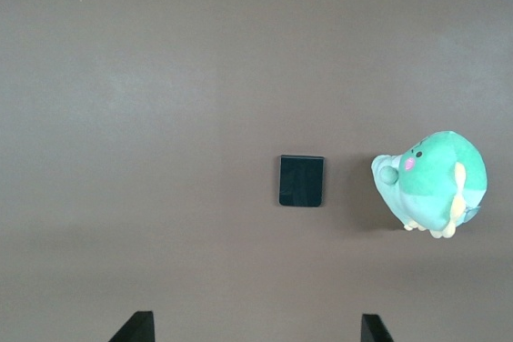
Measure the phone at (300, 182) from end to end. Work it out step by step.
Real span ≈ 8.6 cm
Opposite edges: (300, 207), (302, 156)
Apparent span = √((302 − 300)² + (207 − 156)²) = 51 px
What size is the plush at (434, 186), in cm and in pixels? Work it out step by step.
Real span ≈ 11.8 cm
Opposite edges: (417, 144), (453, 232)
Apparent span = √((453 − 417)² + (232 − 144)²) = 95 px
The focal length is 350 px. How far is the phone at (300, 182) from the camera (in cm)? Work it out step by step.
Distance = focal length × real span ÷ apparent span = 350 × 8.6 ÷ 51 = 59.0 cm
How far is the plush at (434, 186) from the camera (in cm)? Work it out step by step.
Distance = focal length × real span ÷ apparent span = 350 × 11.8 ÷ 95 = 43.5 cm
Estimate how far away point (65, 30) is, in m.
0.57
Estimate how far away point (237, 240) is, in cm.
61.7
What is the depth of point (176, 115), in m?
0.59
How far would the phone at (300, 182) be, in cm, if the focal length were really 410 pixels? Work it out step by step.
Distance = focal length × real span ÷ apparent span = 410 × 8.6 ÷ 51 = 69.1 cm
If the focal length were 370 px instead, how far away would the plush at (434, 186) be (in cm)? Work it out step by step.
Distance = focal length × real span ÷ apparent span = 370 × 11.8 ÷ 95 = 46.0 cm
